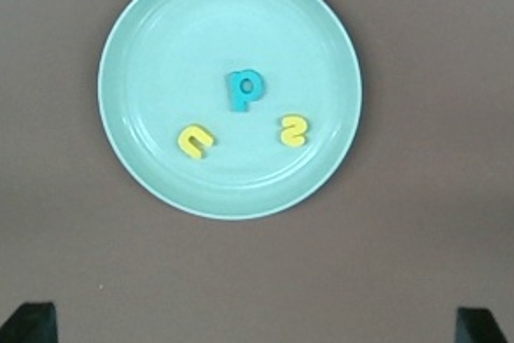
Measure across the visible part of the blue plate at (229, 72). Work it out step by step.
Physical size ≈ 19.8 cm
Edges: (98, 90), (361, 90)
Apparent size = 361 - 98 = 263 px
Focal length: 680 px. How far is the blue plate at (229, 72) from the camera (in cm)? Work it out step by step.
Depth = focal length · physical size / apparent size = 680 · 19.8 / 263 = 51.2 cm
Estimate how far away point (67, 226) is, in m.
0.558
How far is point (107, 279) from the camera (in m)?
0.565
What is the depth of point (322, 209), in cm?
55.0
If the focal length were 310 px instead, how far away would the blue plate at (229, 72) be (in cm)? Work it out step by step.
Depth = focal length · physical size / apparent size = 310 · 19.8 / 263 = 23.3 cm
